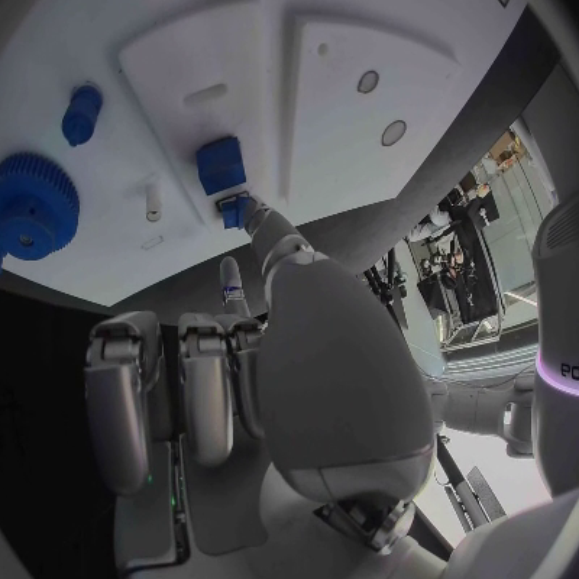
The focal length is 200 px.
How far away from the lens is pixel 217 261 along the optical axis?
21.1 centimetres

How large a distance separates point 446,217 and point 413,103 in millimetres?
2827

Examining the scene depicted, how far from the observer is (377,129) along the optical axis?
10.9cm

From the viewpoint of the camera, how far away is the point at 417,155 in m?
0.151

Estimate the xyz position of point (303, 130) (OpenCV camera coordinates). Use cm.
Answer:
(0.9, -7.2, 9.6)

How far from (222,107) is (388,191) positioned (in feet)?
0.669

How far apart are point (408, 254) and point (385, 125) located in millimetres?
3369

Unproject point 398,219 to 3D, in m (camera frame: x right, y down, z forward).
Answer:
(0.206, -0.106, 0.325)

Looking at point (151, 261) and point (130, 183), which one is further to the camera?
point (151, 261)

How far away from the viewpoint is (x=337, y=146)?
11.6cm

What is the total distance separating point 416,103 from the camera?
0.092 m

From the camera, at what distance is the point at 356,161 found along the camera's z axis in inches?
5.34

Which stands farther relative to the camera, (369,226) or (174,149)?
(369,226)

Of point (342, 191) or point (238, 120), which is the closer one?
point (238, 120)

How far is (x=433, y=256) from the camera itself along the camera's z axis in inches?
100.92

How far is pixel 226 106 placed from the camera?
69 mm

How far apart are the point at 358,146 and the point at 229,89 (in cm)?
9.6

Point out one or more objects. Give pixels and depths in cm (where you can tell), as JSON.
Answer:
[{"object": "blue peg", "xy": [81, 112]}, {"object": "small blue block", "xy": [220, 167], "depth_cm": 7.8}, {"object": "blue gear", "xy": [31, 204]}]
